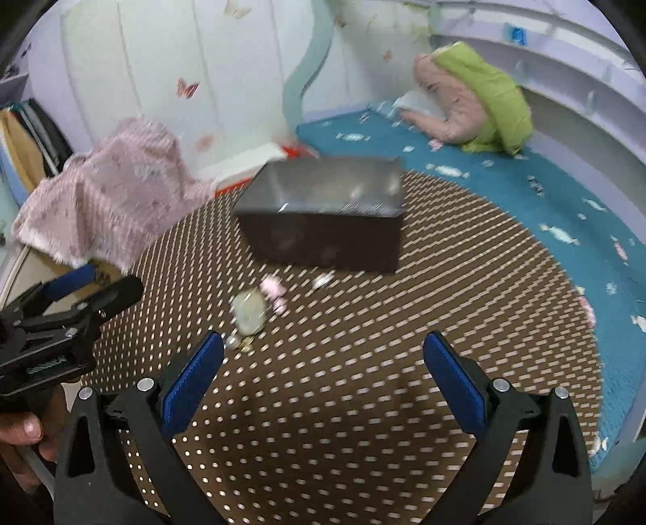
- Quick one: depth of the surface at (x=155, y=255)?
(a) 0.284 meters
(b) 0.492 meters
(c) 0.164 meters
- a
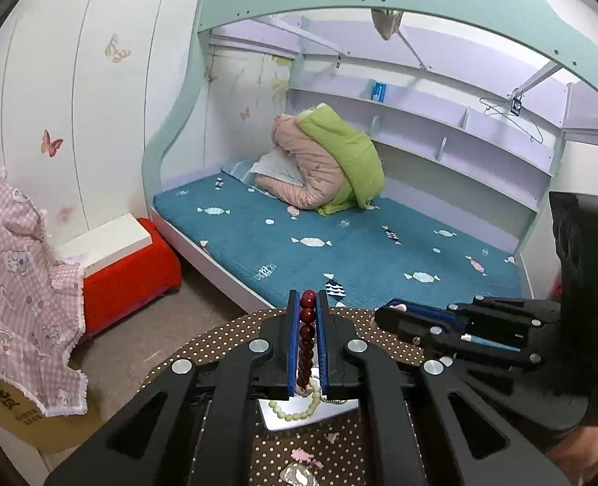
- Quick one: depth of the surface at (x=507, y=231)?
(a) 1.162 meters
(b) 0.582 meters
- a
